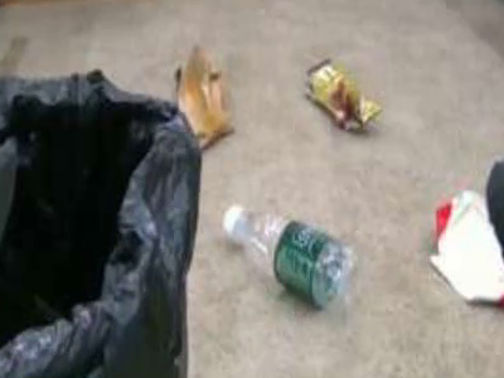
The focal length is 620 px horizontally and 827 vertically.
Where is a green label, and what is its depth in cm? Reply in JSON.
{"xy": [294, 255], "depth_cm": 68.2}
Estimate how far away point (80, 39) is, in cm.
133.5
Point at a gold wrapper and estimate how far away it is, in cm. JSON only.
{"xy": [342, 95], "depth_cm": 103.4}
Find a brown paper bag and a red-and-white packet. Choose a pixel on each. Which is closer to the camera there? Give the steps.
Brown paper bag: pixel (204, 97), depth ≈ 98.9 cm
Red-and-white packet: pixel (471, 250), depth ≈ 71.0 cm
Compare the depths: 71.0 < 98.9
Closer: red-and-white packet
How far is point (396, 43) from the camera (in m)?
1.249
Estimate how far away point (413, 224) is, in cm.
80.2
